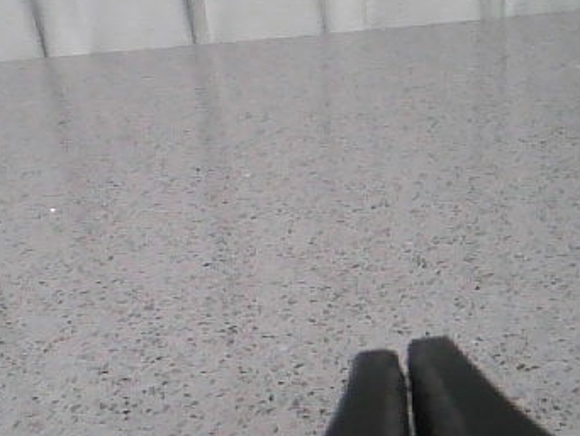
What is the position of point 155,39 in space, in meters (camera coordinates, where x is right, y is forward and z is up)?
(-0.112, 0.705, 0.148)

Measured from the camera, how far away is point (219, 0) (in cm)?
69.0

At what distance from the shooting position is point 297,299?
31.8cm

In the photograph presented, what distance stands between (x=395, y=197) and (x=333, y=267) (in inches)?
2.75

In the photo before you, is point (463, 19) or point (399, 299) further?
point (463, 19)

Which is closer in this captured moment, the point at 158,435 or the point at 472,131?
the point at 158,435

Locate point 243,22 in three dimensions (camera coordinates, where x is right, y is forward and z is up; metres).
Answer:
(-0.039, 0.699, 0.161)

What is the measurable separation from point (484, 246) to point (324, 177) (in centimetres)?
11.0

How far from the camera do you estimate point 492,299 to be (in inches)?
11.90

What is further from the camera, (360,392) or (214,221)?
(214,221)

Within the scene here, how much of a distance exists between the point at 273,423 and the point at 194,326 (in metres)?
0.07

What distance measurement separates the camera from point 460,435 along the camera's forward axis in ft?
0.28

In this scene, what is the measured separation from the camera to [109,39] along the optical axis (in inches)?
27.79

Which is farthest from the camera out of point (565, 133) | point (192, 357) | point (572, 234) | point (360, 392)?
point (565, 133)

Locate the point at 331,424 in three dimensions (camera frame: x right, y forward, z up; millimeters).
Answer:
(4, 91, -23)

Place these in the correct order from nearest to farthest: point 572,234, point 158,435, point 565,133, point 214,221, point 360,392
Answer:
1. point 360,392
2. point 158,435
3. point 572,234
4. point 214,221
5. point 565,133

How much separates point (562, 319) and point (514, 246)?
56mm

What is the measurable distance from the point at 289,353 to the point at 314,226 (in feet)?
0.32

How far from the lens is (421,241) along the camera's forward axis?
34.9 centimetres

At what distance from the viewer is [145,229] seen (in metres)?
0.39

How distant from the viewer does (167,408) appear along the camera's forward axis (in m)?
0.27

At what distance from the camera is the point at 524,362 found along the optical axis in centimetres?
26.6

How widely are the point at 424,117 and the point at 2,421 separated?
0.30 meters
